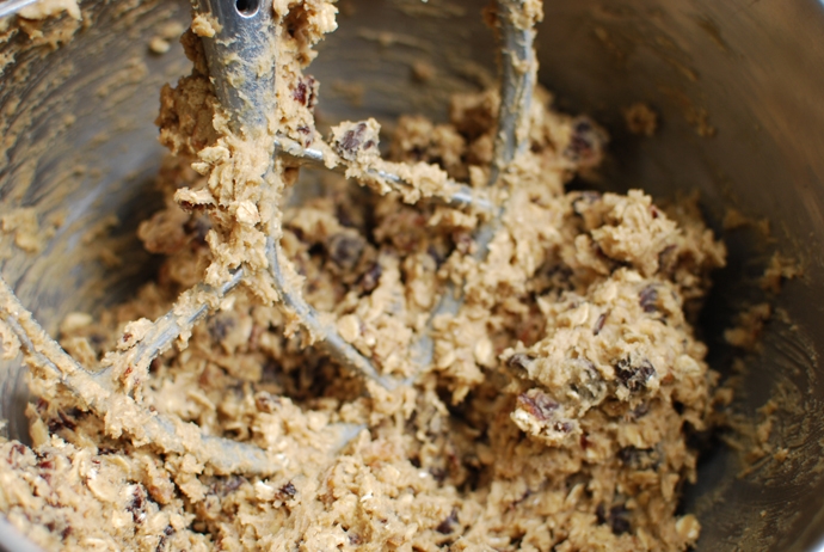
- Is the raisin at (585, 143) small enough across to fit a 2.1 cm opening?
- yes
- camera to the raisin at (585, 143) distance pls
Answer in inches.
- 10.7 in
